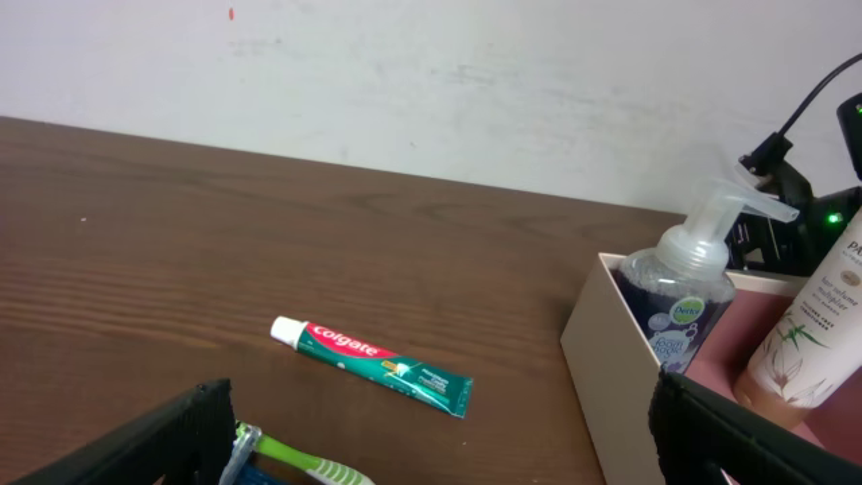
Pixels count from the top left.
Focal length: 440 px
quick one: does the bottle at <675, 284> move right or left to get to the tube at <438, 388>? -> Left.
In which horizontal direction must the green toothbrush at <267, 449> be translated to be centred in the frame? -> Right.
would the gripper's fingertips end up short of the tube at <438, 388> after going 24 cm forward? True or false? -> False.
Which way does the green toothbrush at <267, 449> have to go in the picture to reach the bottle at <675, 284>? Up or down? -> Up.
